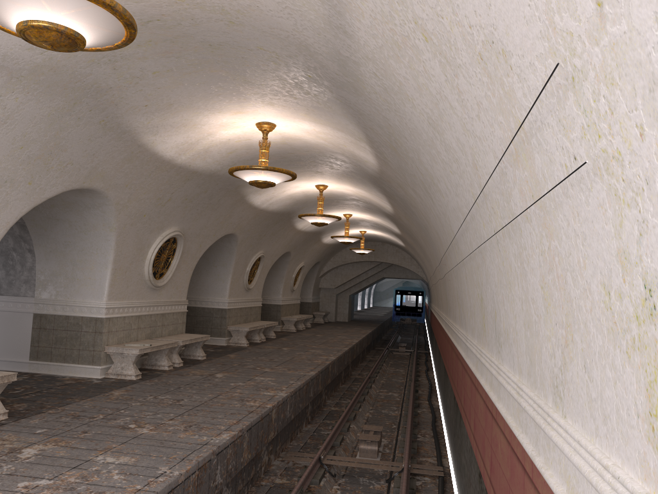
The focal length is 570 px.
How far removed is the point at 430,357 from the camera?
78.8 ft

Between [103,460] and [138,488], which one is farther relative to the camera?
[103,460]

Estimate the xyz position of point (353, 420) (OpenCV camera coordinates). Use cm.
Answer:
(49, 354, 1164)

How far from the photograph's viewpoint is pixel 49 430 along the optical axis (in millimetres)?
5976

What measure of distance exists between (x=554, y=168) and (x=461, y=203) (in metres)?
2.53

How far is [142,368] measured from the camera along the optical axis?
10.5 meters

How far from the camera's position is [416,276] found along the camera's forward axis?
29.3 m

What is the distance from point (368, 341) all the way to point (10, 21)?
19852 mm

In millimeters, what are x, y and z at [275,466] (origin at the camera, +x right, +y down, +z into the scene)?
(-784, 3247, 8432)

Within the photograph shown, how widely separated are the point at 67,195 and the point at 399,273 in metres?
22.4

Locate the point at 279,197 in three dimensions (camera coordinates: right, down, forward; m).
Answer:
(-1.18, -1.19, 13.67)

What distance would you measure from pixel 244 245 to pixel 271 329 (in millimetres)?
4014

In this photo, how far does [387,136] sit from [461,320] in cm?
235

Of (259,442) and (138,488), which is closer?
(138,488)

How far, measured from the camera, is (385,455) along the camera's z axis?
9.72 m

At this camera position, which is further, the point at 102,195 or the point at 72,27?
the point at 102,195

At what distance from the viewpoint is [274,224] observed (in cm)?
1586

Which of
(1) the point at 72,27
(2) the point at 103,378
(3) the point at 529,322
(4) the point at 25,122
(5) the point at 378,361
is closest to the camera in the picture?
(3) the point at 529,322

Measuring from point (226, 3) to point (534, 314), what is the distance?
12.2 ft

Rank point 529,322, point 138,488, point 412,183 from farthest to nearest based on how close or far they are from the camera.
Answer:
point 412,183 > point 138,488 > point 529,322

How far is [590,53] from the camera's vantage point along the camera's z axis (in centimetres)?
120

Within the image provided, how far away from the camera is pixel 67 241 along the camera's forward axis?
9.33 meters

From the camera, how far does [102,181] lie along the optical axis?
7999 mm
